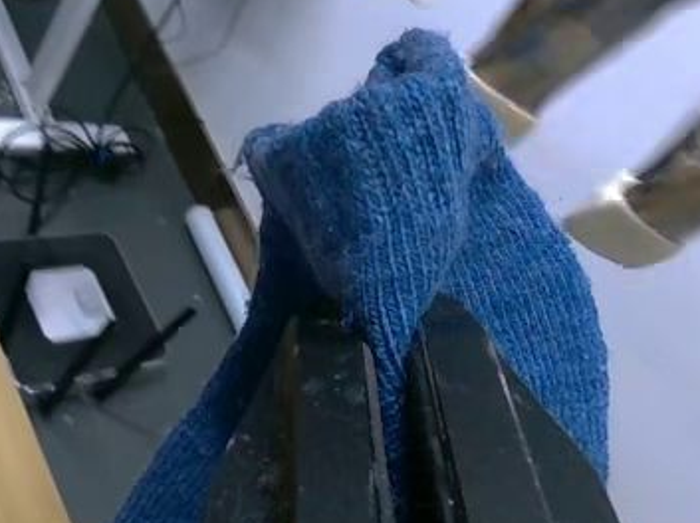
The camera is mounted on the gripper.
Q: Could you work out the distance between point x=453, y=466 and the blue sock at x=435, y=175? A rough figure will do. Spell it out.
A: thirty-six millimetres
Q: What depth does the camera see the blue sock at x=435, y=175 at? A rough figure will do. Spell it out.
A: ninety millimetres
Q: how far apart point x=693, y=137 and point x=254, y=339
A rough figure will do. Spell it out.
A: one hundred seventeen millimetres
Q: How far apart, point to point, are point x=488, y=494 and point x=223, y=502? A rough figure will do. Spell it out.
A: twenty-two millimetres
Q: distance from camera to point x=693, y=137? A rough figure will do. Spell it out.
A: one hundred seventy-one millimetres
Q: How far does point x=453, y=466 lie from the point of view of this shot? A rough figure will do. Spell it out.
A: sixty-seven millimetres
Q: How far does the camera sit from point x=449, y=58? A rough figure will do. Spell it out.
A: one hundred four millimetres
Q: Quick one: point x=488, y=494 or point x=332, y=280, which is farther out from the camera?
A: point x=332, y=280
